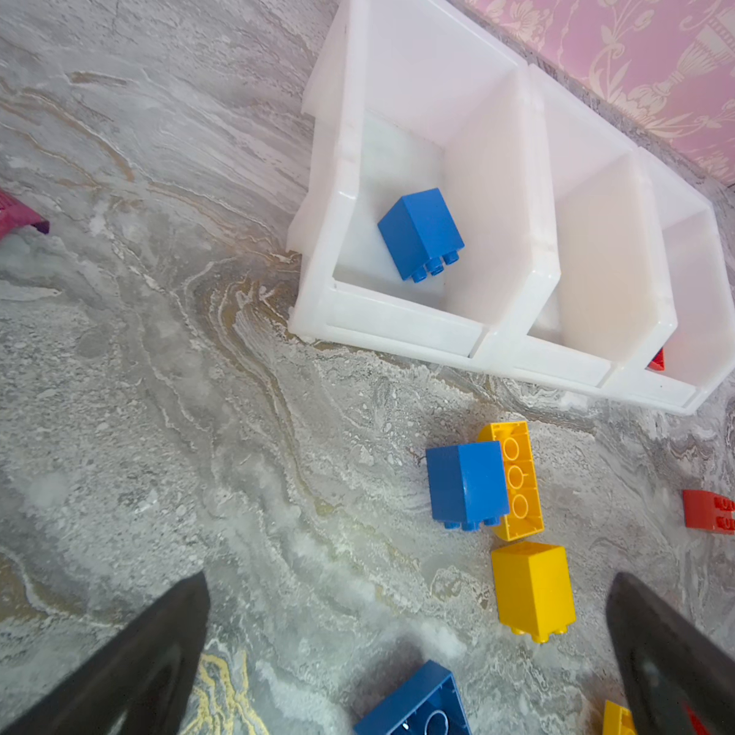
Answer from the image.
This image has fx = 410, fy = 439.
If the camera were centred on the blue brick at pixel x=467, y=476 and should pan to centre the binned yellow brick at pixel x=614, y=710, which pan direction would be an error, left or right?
left
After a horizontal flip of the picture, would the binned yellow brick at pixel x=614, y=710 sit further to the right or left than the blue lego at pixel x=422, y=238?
left
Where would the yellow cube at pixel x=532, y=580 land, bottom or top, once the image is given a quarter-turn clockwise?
bottom
